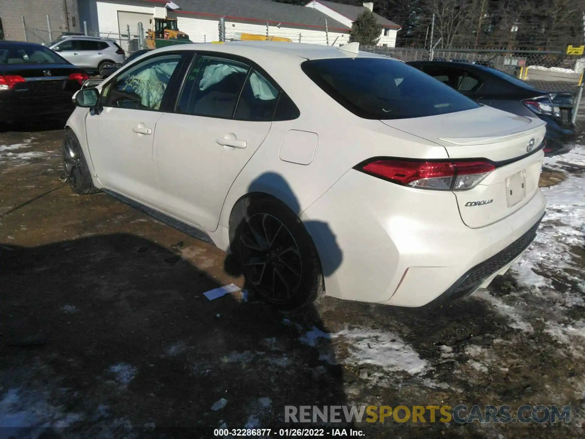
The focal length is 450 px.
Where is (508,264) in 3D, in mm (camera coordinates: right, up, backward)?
(1343, -281, -2770)

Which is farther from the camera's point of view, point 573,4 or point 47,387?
point 573,4

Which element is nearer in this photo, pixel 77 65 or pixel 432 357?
pixel 432 357

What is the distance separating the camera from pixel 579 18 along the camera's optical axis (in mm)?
22688

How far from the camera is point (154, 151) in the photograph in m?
3.57

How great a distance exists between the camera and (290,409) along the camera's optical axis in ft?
7.30

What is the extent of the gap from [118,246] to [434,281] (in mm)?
2744

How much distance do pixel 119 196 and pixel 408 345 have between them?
9.79 feet

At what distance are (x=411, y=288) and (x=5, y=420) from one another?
2067 millimetres

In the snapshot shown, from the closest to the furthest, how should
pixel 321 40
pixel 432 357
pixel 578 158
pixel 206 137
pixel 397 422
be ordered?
pixel 397 422
pixel 432 357
pixel 206 137
pixel 578 158
pixel 321 40

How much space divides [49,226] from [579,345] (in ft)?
14.5

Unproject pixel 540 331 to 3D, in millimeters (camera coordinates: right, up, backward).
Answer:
(1599, -724, -2881)

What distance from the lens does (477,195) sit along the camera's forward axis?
2.31 meters

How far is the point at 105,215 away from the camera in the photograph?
456cm

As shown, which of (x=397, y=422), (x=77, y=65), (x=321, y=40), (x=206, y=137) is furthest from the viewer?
(x=321, y=40)

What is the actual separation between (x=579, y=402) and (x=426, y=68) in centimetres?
553

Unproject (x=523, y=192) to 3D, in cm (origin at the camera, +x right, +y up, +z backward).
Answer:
(140, 16, -271)

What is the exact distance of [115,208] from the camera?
479 centimetres

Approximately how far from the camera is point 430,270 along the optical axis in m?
2.32

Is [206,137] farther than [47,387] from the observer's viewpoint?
Yes

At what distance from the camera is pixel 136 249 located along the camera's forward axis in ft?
12.7

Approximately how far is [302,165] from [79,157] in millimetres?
3162

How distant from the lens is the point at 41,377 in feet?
7.70
